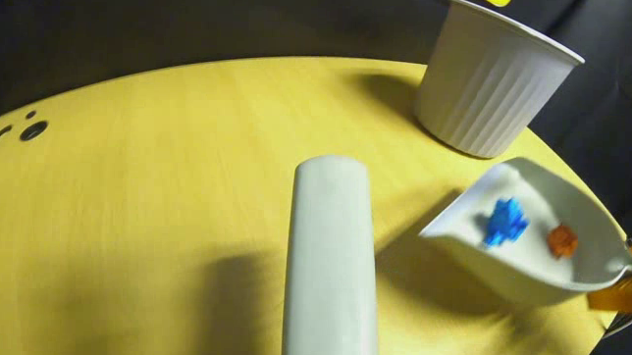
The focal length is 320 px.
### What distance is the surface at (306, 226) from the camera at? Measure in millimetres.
approx. 126 millimetres

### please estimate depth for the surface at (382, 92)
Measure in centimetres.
approx. 48.7 centimetres

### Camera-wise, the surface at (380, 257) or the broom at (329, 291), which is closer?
the broom at (329, 291)

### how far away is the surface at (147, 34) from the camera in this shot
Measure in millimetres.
approx. 391 millimetres

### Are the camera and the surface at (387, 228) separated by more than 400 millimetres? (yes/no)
no

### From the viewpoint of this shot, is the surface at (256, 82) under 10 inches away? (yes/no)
no

